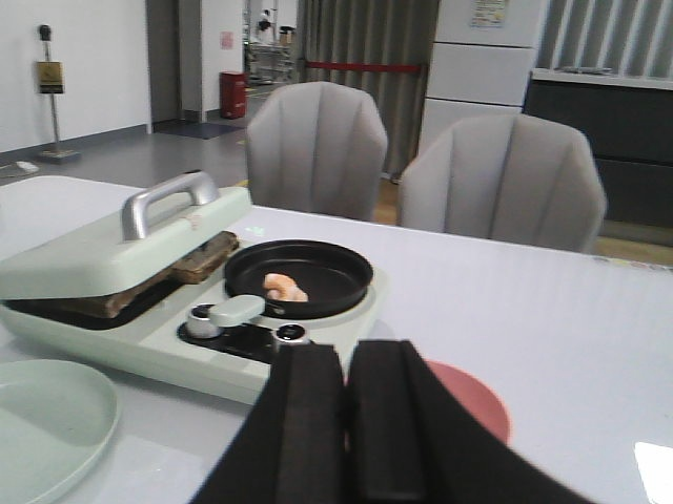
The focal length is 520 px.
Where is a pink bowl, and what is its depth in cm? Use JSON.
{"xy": [473, 394], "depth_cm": 44.9}
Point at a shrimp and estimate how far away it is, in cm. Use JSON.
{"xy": [281, 288], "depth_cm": 52.9}
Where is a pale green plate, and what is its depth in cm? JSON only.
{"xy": [59, 404], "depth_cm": 44.9}
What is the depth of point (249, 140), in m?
1.740
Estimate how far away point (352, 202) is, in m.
1.823
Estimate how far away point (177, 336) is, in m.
0.461
